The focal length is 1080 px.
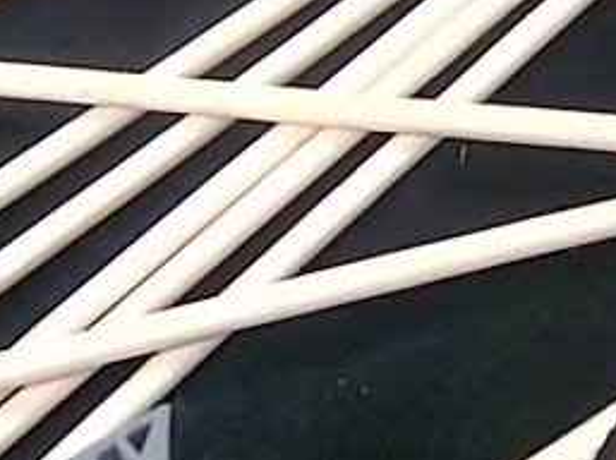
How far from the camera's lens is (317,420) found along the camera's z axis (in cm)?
16.7

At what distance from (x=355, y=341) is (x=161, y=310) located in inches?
1.23

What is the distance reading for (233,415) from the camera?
0.549ft

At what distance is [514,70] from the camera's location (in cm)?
18.5

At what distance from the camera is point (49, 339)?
0.552 ft

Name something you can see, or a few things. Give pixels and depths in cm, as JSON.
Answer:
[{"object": "chopsticks", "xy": [286, 118], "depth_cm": 18.0}]

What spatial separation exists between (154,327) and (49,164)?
35mm

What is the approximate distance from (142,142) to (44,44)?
0.088 ft

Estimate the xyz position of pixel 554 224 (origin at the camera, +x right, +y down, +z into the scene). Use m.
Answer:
(0.039, -0.001, 0.172)

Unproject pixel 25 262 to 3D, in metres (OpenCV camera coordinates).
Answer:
(-0.046, 0.005, 0.174)

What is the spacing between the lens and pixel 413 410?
167 mm

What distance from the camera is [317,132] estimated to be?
7.12 inches

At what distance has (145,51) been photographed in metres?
0.190

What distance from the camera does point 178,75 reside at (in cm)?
18.4
